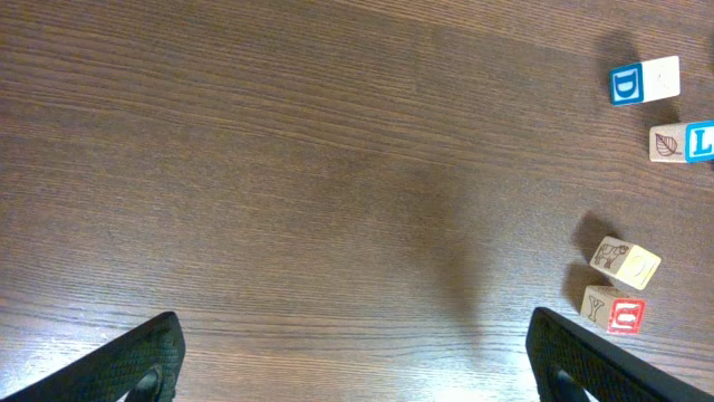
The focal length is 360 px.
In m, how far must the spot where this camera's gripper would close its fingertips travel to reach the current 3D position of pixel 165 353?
0.046

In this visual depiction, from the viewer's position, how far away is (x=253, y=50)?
0.264 meters

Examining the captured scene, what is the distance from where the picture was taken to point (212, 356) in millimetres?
293

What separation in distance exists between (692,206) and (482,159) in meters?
0.210

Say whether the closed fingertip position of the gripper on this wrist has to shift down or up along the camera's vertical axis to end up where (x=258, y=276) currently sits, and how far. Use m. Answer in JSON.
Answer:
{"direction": "down", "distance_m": 0.025}

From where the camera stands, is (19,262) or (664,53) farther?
(664,53)

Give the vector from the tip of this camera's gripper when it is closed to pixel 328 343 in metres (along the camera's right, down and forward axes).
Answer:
(-0.024, 0.085, 0.208)

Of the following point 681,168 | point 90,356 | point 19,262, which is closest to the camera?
point 90,356

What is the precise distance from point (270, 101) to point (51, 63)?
0.150 metres

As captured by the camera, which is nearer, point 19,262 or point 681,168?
point 19,262

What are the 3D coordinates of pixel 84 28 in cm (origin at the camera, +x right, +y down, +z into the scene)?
(-19.0, -12.0, 24.9)

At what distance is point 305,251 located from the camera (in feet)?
0.951

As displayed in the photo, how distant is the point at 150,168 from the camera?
0.267 m

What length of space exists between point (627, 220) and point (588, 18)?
0.581ft

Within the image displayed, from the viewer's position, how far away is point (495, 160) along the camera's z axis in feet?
0.979

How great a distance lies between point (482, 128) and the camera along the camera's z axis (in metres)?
0.293

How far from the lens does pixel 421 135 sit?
0.288 m

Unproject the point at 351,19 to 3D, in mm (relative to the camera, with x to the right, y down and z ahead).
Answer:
(-5, -136, 269)

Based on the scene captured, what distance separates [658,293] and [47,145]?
1.728 ft

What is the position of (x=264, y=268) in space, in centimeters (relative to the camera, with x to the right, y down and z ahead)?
(-7.4, 5.3, 28.8)

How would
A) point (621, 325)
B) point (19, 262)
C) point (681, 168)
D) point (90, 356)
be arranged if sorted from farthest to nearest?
point (681, 168) > point (621, 325) > point (19, 262) > point (90, 356)

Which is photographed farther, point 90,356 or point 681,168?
point 681,168

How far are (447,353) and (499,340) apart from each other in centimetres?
4.9

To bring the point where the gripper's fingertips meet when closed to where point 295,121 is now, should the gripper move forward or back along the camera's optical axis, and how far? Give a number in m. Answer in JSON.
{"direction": "forward", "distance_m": 0.179}

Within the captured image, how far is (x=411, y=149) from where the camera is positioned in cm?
28.9

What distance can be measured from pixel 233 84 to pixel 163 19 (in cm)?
6.4

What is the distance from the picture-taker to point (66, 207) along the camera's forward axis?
26.3 cm
